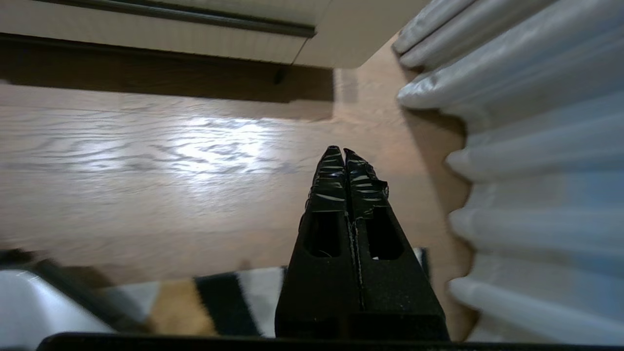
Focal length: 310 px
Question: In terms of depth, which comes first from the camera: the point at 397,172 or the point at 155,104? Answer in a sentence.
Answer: The point at 155,104 is closer.

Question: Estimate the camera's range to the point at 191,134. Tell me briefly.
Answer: Close to 69.9 cm.

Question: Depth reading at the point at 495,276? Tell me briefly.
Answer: 78.5 cm from the camera.

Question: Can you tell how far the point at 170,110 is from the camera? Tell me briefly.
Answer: Maybe 69.0 cm.

